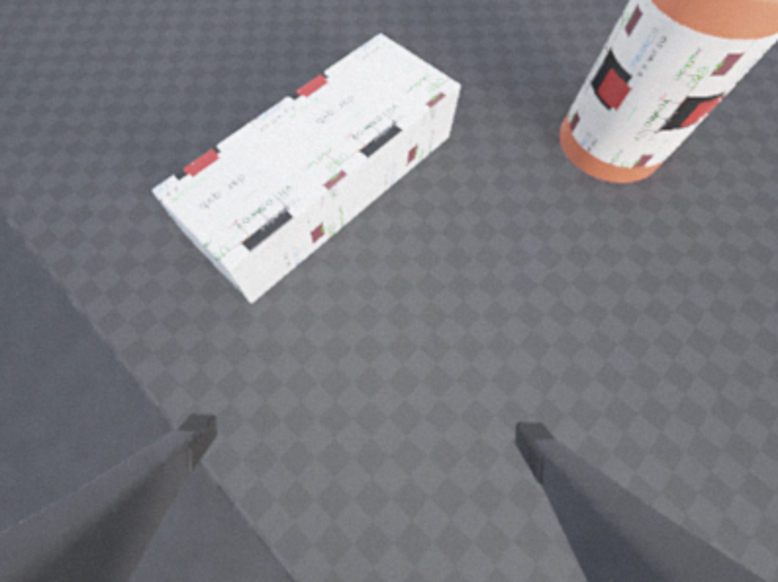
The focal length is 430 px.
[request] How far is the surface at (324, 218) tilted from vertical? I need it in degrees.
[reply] about 0°
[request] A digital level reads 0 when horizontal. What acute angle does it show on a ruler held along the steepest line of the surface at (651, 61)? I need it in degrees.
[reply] about 90°
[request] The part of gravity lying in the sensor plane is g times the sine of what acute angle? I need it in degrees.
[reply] about 23°
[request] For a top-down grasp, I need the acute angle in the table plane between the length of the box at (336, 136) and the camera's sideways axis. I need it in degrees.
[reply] about 46°
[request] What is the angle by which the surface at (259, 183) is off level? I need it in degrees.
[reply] about 0°
